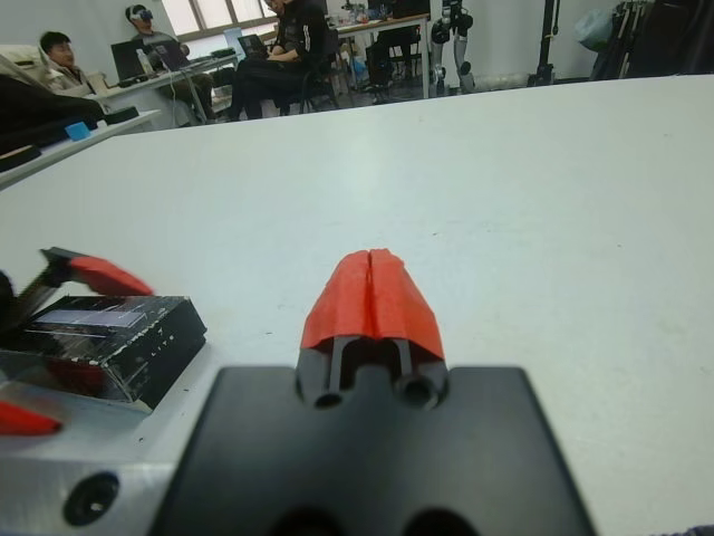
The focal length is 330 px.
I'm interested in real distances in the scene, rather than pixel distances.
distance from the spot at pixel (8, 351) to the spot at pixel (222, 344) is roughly 10.4 centimetres
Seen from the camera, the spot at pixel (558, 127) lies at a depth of 37.7 centimetres.
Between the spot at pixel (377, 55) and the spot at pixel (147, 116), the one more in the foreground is the spot at pixel (147, 116).
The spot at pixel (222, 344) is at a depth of 19.5 centimetres.
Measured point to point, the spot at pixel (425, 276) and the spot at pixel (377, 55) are 363.4 centimetres apart.
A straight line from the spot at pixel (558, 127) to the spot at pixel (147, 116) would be 115.7 centimetres long.
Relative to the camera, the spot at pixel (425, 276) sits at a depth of 21.1 centimetres.
